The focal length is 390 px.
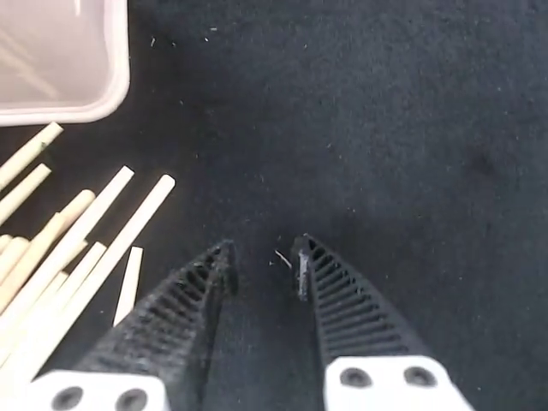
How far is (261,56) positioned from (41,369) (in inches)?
5.77

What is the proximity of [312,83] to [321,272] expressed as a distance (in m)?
0.088

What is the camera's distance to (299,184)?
156 mm

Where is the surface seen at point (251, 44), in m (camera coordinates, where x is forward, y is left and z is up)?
(0.166, 0.014, 0.069)

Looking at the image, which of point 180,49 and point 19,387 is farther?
point 180,49

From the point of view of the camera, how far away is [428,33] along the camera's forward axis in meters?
0.173

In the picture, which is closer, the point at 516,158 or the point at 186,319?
the point at 186,319

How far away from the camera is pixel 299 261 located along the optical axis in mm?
124

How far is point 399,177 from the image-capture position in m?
0.160

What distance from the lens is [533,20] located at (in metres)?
0.179

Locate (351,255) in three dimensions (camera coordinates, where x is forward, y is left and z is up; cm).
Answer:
(15.3, -2.7, -2.0)

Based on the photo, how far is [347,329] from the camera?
0.092m

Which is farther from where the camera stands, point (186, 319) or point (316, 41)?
point (316, 41)

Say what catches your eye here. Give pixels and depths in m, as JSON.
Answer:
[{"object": "basket", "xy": [64, 64], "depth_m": 0.152}]

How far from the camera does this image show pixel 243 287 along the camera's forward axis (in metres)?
0.148

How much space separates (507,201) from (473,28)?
0.080 metres

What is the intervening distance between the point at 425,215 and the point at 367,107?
0.168ft

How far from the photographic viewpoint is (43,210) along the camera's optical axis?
5.79 inches
